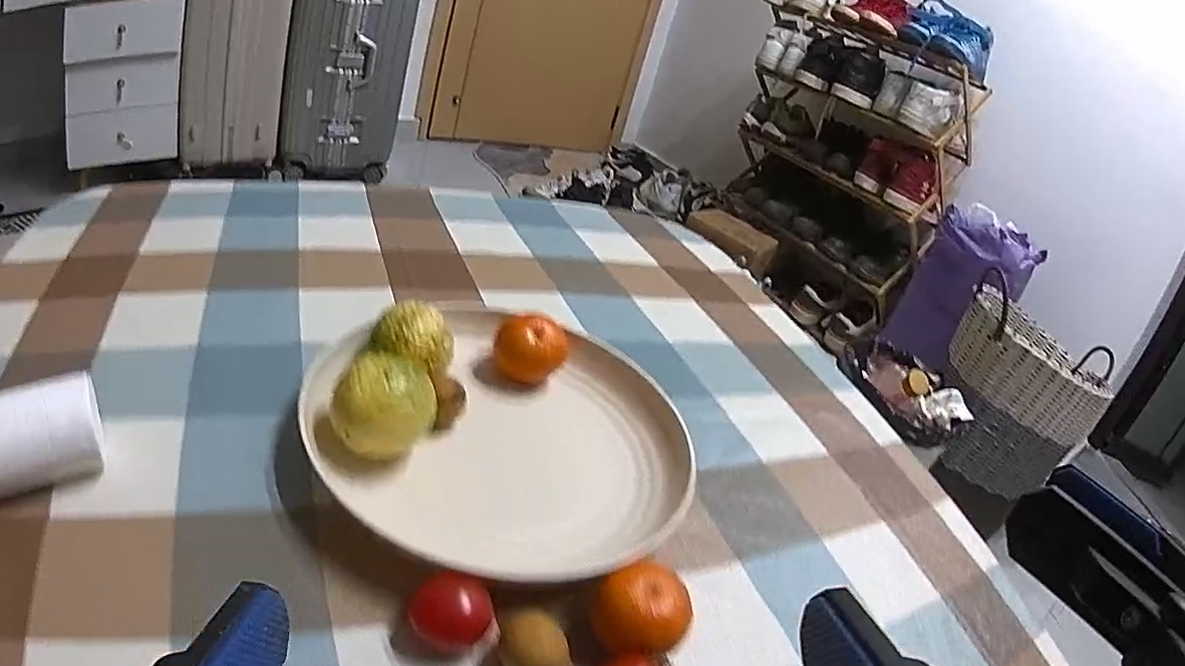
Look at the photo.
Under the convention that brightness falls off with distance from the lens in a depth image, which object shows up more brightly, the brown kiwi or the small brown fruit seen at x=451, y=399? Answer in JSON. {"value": "the brown kiwi"}
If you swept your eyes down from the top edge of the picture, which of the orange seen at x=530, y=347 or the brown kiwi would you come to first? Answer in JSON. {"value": "the orange"}
